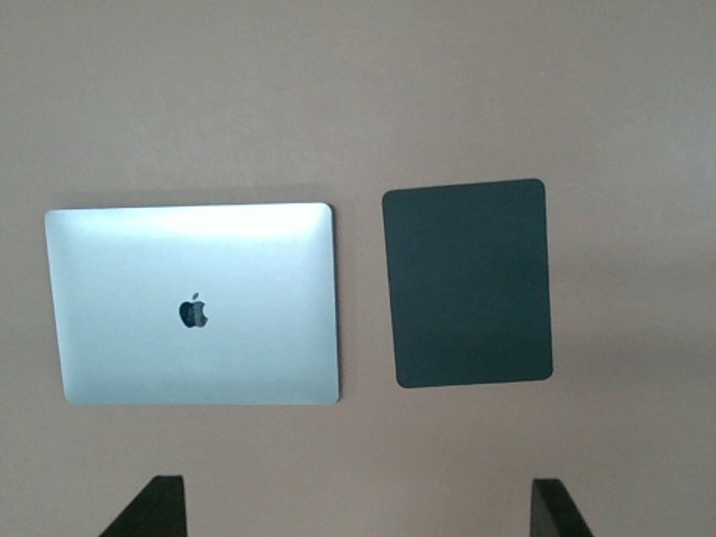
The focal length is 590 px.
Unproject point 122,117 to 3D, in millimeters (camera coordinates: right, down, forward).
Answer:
(-243, -155, 625)

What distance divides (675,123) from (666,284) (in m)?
0.160

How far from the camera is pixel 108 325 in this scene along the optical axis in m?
0.646

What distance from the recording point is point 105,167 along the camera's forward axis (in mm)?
633

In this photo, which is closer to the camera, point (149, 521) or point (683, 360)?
point (149, 521)

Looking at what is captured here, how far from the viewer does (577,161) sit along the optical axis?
57.7 centimetres

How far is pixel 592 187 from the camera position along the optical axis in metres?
0.578

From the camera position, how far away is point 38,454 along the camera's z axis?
68.1cm

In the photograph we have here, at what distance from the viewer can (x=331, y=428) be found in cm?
63.8

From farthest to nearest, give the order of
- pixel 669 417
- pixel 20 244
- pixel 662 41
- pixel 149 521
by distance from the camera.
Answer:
1. pixel 20 244
2. pixel 669 417
3. pixel 662 41
4. pixel 149 521

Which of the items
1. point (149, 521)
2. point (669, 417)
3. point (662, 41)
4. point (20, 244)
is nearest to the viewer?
point (149, 521)

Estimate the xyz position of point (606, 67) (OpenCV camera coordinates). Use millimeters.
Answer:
(243, -197, 565)

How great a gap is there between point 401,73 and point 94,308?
40.6 cm

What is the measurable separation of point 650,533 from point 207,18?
0.715 m

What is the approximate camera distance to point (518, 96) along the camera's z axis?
0.577m

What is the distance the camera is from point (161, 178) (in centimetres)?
62.8

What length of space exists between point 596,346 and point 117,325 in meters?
0.509

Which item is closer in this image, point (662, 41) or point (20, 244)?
point (662, 41)

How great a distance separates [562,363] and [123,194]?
0.493 metres

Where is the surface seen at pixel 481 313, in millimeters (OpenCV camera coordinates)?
(129, 47, 604)

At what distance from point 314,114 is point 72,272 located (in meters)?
0.309

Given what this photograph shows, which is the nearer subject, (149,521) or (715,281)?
(149,521)

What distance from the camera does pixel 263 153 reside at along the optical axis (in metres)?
0.613
